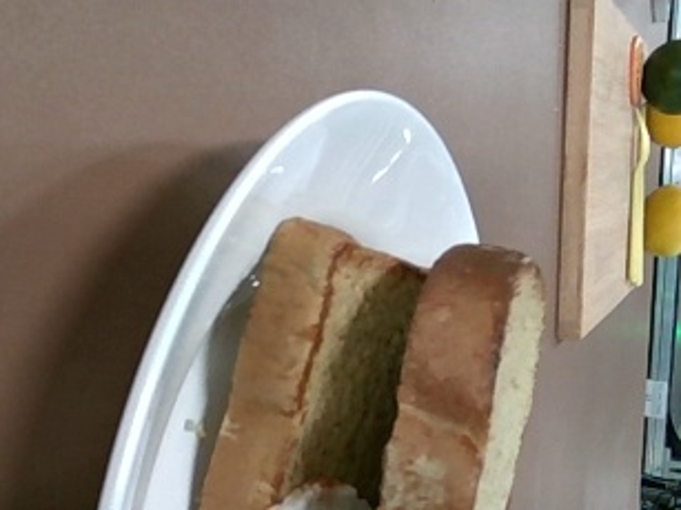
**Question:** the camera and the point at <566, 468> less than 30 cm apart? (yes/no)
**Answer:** no

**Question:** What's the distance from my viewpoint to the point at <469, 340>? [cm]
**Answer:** It's roughly 17.2 cm from the lens.

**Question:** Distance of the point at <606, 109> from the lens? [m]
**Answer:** It's 0.672 m away.

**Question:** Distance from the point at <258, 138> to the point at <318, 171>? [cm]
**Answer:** Approximately 3.5 cm.

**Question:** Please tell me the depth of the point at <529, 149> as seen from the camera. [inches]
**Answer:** Maybe 20.2 in.

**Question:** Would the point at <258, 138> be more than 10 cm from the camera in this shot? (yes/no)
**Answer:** yes

